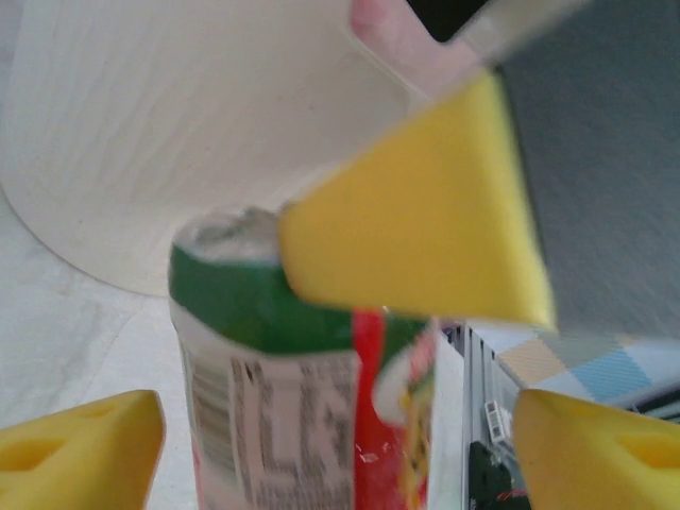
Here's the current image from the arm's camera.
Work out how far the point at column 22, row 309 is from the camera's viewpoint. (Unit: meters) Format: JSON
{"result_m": 0.254}
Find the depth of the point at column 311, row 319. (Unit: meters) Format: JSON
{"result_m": 0.068}
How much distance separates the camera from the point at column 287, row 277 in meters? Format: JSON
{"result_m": 0.068}
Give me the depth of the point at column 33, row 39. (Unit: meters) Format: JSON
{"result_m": 0.214}
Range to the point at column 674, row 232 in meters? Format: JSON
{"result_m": 0.053}
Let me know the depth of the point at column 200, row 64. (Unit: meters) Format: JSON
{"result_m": 0.178}
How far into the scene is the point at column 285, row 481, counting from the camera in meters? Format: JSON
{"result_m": 0.078}
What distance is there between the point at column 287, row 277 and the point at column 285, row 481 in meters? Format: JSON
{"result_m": 0.041}
